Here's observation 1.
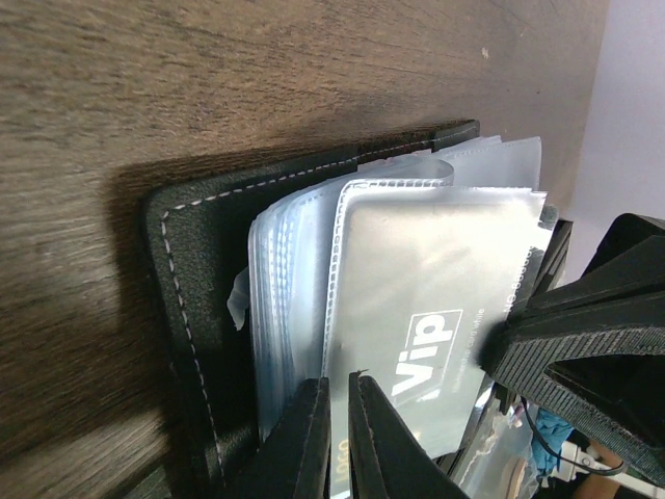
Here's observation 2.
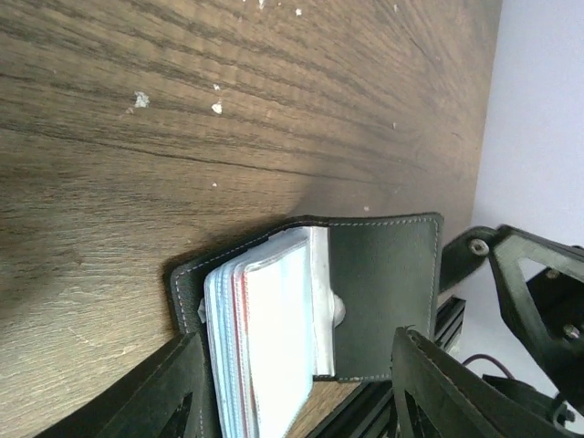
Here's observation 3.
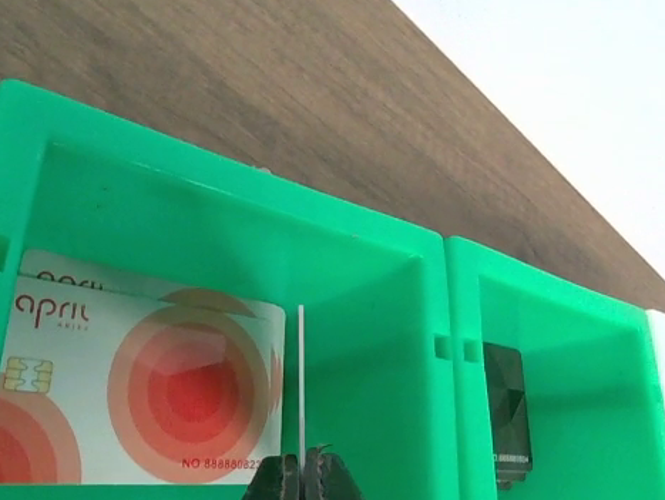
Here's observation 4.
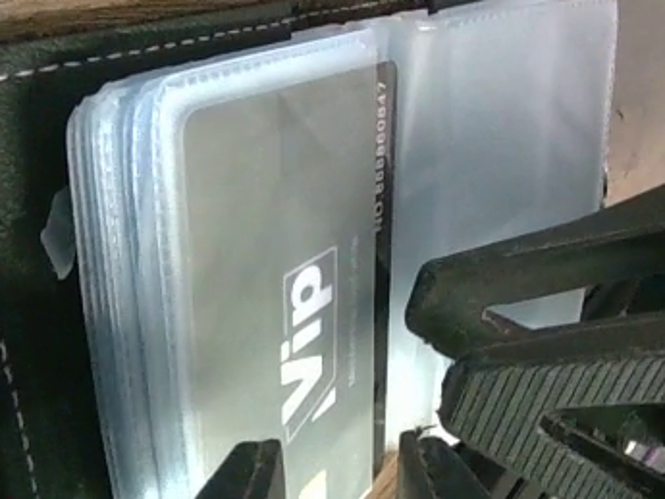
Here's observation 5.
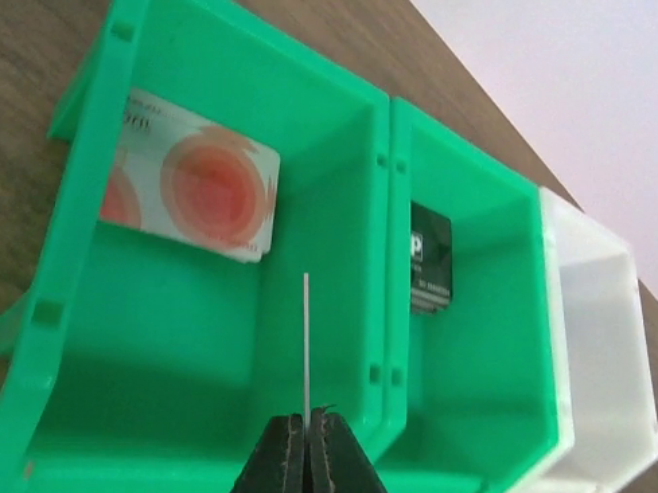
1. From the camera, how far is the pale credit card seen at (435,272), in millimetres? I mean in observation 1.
97 mm
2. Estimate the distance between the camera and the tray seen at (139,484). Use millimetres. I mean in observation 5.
164 mm
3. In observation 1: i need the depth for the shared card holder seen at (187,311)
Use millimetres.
66 mm
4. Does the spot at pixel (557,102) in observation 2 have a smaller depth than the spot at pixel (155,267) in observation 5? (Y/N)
N
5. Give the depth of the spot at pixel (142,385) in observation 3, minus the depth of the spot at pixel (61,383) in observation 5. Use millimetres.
-35 mm
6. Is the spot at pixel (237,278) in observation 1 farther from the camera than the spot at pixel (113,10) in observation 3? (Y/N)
N
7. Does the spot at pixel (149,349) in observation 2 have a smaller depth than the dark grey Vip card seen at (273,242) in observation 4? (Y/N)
N
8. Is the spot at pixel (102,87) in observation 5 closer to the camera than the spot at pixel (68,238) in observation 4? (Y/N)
N
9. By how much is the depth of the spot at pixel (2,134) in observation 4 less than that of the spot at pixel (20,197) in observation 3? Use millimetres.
22 mm
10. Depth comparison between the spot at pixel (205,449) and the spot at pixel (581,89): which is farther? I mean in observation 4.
the spot at pixel (581,89)
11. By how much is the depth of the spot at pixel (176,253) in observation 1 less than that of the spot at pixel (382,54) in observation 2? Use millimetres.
197 mm
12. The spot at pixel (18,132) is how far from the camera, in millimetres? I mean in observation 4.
79 mm
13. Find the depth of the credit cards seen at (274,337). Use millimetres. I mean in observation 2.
158 mm
